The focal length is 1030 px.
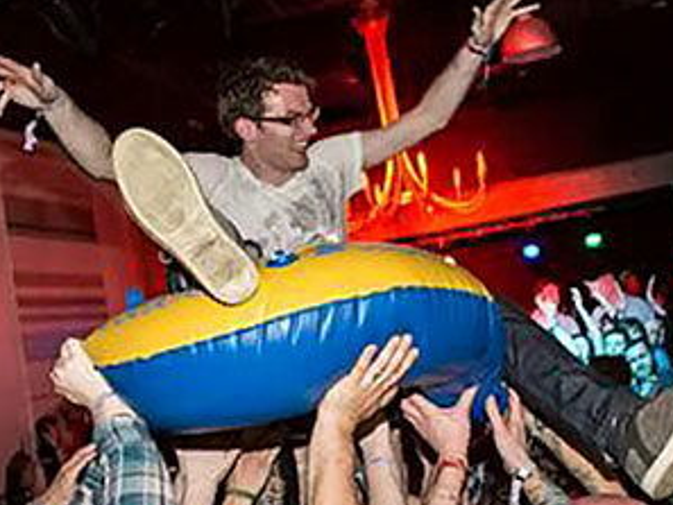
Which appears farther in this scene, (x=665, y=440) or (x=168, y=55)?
(x=168, y=55)

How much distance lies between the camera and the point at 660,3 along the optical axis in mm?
9139

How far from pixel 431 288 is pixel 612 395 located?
2.14 feet

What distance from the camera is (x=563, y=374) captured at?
2.34 m

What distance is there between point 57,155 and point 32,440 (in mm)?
2774

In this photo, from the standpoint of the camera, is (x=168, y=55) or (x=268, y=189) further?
(x=168, y=55)

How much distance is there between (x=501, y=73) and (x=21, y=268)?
498 cm

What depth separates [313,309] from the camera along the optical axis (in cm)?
170

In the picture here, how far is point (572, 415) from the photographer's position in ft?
7.41

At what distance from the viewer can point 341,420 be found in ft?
5.38

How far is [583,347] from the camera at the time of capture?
7.43 meters

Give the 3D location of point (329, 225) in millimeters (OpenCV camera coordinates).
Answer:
(-17, -71, 2694)

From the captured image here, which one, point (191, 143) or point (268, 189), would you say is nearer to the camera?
point (268, 189)

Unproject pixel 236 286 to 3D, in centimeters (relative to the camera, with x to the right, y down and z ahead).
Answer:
(-16, 5, 167)

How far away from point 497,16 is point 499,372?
3.58ft

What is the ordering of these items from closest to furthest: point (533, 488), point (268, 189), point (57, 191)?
point (533, 488) → point (268, 189) → point (57, 191)

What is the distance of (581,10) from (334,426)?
8476 mm

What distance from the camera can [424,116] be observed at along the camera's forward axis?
2.85 meters

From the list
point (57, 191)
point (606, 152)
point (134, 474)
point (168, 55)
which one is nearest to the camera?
point (134, 474)

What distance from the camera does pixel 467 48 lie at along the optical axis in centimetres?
283

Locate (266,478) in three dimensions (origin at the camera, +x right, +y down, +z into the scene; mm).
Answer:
(-155, 503, 2298)

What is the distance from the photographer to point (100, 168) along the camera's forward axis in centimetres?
248

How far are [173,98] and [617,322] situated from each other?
469cm
